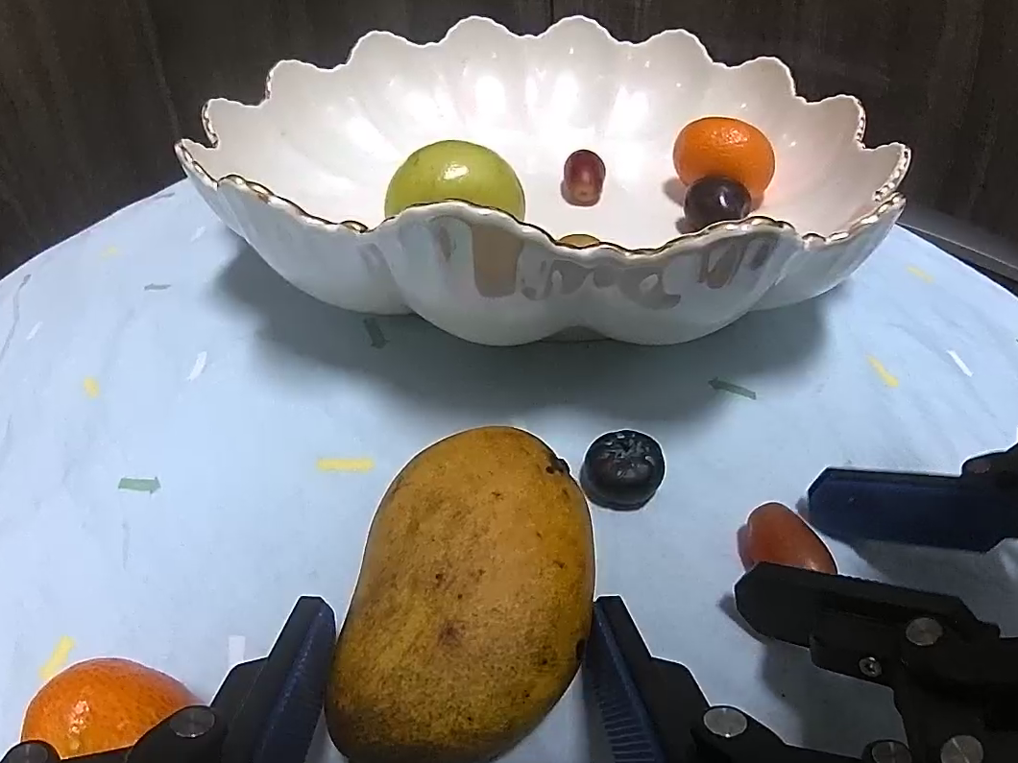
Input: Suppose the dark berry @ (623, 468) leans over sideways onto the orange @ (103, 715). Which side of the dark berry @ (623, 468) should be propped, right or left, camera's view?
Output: left
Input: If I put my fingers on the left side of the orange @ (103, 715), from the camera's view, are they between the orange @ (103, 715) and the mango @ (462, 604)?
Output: no
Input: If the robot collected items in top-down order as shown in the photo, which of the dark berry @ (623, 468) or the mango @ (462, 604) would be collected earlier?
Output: the dark berry
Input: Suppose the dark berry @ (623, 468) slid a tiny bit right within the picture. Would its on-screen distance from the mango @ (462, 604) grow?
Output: yes
